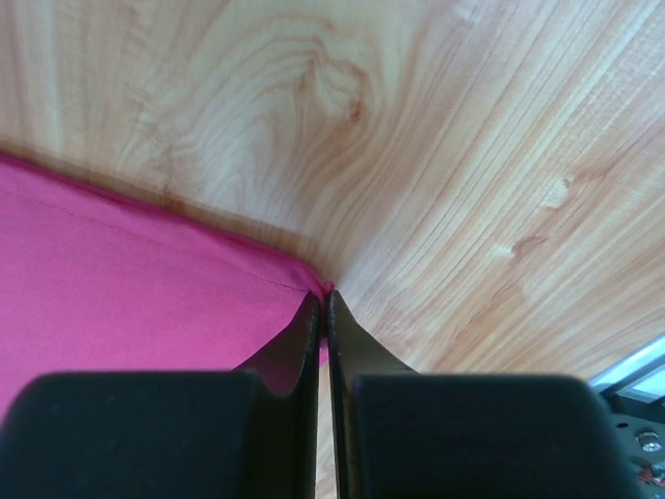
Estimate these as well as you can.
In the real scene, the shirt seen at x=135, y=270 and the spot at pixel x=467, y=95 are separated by 12.7 centimeters, point to point.
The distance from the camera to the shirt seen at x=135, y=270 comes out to 14.9 centimeters.
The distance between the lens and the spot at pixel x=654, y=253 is 13.9 centimeters.
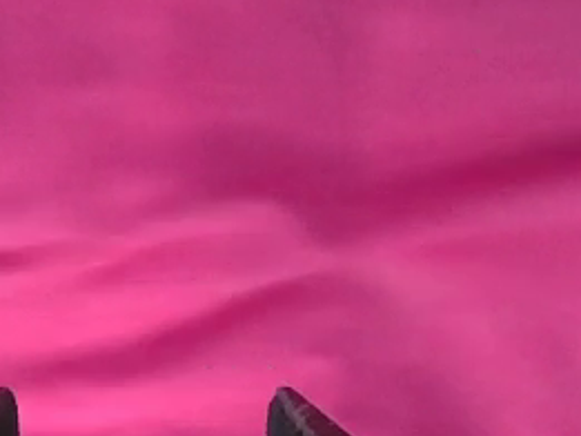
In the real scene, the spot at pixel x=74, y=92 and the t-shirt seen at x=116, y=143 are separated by 1.5 centimeters, point to point.
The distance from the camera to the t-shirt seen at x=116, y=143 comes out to 19.2 centimeters.
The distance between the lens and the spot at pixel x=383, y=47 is 18.0 centimeters.
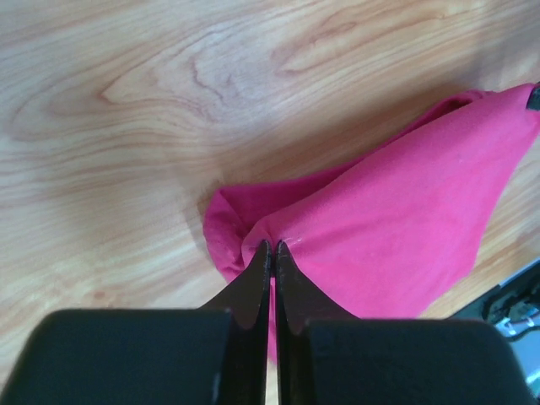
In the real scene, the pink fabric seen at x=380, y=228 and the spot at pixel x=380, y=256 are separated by 3.2 centimeters, point to point.
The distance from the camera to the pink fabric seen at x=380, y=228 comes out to 21.8 centimeters.
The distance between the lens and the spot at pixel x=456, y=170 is 21.1 centimeters.
